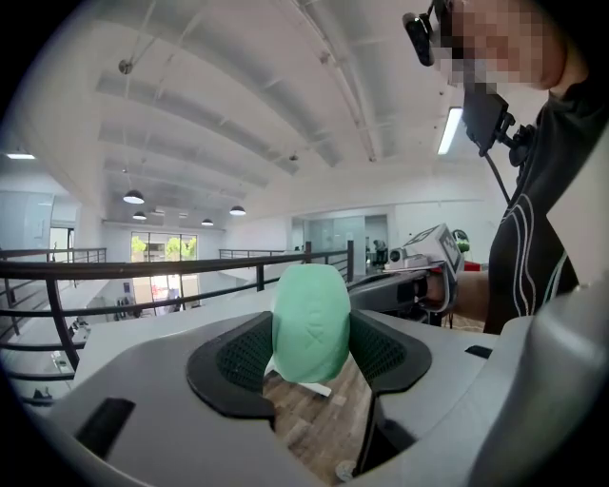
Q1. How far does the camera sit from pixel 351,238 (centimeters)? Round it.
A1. 661 centimeters

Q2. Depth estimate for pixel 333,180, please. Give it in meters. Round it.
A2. 4.85 meters

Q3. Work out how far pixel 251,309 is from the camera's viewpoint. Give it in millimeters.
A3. 863 millimeters

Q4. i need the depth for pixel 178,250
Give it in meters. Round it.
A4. 6.48 meters

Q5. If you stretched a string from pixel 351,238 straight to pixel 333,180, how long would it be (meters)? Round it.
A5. 2.93 meters

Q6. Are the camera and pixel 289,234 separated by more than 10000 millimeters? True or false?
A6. false

